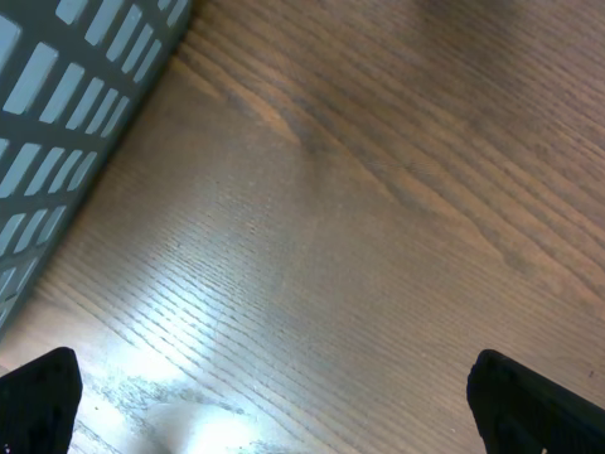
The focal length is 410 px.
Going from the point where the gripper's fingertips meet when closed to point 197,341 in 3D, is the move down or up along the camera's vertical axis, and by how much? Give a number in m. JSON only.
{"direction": "down", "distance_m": 0.047}

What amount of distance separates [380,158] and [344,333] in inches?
4.88

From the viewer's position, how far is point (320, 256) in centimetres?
28.6

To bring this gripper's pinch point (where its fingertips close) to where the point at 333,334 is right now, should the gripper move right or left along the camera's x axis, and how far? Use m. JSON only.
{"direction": "right", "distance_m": 0.029}

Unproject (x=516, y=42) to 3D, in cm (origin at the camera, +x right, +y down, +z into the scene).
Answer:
(14.2, -12.3, 28.3)

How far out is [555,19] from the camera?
0.283 m

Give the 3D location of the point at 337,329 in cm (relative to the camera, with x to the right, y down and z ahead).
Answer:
(2.4, 7.2, 29.0)

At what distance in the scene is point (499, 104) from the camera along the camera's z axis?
28.5cm

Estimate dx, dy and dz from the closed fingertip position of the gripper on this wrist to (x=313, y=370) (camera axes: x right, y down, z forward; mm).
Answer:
(15, 68, 197)

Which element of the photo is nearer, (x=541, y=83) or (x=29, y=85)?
(x=29, y=85)

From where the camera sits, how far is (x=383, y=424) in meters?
0.296

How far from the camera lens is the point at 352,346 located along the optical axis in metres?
0.292

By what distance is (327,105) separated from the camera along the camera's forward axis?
0.280 metres

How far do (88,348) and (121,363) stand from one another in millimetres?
26

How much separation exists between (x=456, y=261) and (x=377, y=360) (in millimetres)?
88

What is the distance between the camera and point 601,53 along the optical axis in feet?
0.939

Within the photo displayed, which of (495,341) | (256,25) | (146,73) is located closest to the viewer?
(146,73)

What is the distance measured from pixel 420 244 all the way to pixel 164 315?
7.33 inches

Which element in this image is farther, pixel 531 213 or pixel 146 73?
pixel 531 213

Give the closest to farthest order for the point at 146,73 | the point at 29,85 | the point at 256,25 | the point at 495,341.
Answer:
the point at 29,85
the point at 146,73
the point at 256,25
the point at 495,341

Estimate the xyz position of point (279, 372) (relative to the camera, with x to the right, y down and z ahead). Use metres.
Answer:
(-0.017, 0.104, 0.290)

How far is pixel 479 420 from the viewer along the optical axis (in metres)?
0.095

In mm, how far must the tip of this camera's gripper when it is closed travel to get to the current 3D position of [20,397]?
51

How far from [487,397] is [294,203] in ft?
0.669

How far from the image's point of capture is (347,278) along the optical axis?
0.946ft

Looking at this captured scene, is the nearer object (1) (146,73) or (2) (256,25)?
(1) (146,73)

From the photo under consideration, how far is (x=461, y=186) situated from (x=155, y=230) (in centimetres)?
21.3
